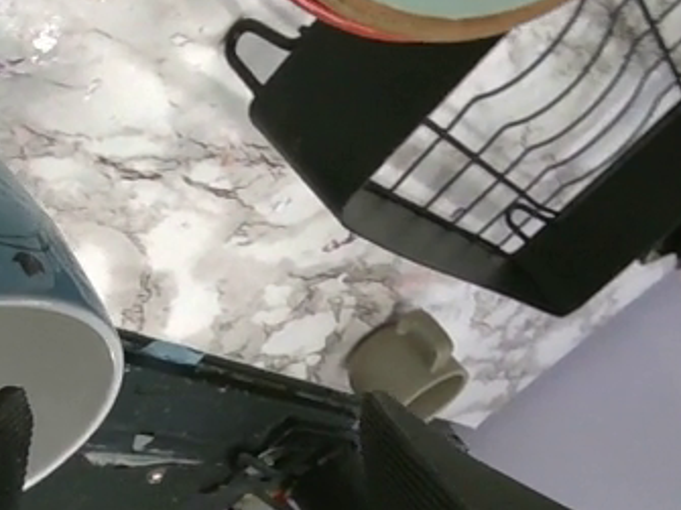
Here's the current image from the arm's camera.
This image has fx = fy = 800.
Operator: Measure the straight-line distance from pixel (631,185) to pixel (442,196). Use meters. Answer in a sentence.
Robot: A string stretched from pixel (631,185) to pixel (442,196) would measure 0.112 meters.
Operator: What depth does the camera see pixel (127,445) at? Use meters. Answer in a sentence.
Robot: Relative to the camera, pixel (127,445) sits at a depth of 0.428 meters.
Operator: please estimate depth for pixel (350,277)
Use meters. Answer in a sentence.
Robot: Looking through the camera, pixel (350,277) is about 0.439 meters away.
